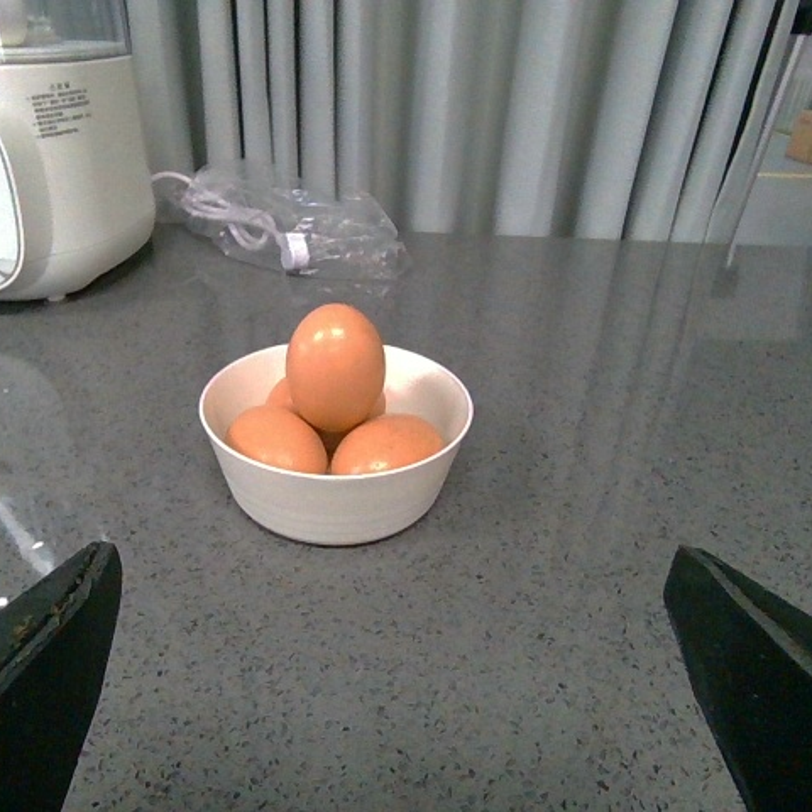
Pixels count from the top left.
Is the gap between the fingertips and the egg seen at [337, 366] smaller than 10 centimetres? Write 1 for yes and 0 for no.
0
